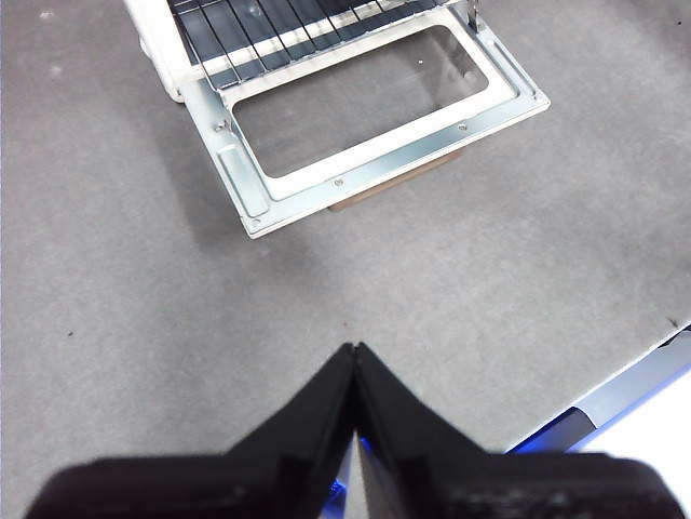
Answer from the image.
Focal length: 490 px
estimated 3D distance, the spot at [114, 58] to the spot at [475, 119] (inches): 14.2
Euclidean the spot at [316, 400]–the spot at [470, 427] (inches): 12.6
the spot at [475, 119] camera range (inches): 16.9
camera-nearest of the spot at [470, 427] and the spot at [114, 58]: spot at [470, 427]
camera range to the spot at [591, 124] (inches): 19.2
